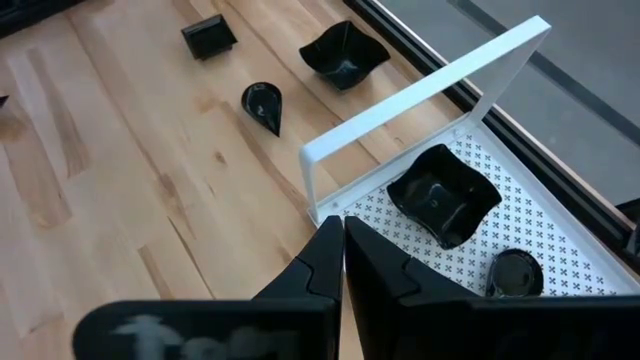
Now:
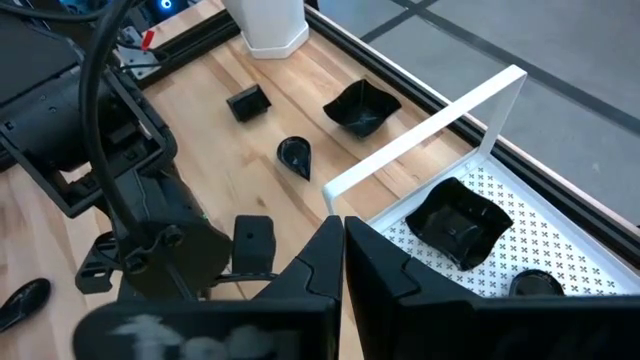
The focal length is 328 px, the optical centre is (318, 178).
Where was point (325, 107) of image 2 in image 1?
[301, 50]
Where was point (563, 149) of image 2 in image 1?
[527, 120]
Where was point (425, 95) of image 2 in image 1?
[417, 47]
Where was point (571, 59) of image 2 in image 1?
hidden
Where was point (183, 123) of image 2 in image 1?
[126, 54]
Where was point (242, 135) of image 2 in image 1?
[200, 75]
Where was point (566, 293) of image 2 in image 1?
[544, 275]
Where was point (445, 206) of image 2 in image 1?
[428, 174]
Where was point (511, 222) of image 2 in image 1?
[499, 199]
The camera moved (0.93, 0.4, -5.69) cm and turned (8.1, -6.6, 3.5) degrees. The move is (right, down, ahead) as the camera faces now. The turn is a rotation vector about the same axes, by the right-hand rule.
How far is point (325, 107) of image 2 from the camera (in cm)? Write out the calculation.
In image 1: (301, 50)
Lens distortion: small
Corrected for the turn = (301, 50) rotated by (-8.1, 6.6, -3.5) degrees = (333, 101)
Disparity in x = 333 - 325 = 8 px, too small to triangulate
Depth by eye ≈ 48.3 cm
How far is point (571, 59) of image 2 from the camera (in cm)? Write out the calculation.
In image 1: hidden, so can't triangulate
Depth by eye ≈ 158.4 cm
